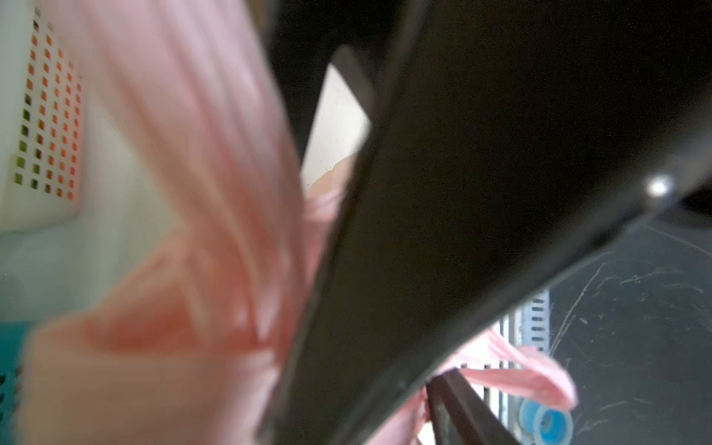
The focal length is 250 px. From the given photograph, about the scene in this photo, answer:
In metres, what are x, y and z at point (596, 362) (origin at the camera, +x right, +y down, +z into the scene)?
(0.303, 0.164, 0.310)

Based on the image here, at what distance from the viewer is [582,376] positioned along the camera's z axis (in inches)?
11.98

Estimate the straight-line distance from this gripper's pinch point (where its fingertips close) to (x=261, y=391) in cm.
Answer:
3.5

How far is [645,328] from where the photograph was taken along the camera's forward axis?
1.077 ft

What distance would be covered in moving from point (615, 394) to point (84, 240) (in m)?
0.613

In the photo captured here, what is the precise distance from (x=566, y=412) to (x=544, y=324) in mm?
86

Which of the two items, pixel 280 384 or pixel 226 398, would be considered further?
pixel 226 398

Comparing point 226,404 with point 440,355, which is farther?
point 226,404

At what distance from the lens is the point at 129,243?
0.779 ft

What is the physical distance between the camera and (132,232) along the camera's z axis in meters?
0.239

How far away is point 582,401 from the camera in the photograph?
11.82 inches

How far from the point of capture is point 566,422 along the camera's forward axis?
0.274 m

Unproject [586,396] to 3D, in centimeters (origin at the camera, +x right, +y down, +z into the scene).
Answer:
(28.3, 19.9, 30.2)

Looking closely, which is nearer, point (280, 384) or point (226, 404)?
point (280, 384)

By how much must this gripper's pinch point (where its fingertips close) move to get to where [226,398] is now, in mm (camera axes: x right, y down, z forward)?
(-30, -11, -34)

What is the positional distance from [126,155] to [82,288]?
122 mm

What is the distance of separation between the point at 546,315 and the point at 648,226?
8.18 inches

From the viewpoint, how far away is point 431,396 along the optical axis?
84mm

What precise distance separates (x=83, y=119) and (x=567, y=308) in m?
0.562

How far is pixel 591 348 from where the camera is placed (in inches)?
12.22

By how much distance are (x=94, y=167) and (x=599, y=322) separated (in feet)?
1.948

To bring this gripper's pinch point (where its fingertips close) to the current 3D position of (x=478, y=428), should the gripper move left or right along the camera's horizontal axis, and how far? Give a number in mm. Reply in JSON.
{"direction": "right", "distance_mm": 30}

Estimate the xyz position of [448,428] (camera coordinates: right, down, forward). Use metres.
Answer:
(0.028, 0.058, 0.074)

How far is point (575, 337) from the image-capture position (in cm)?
30.8
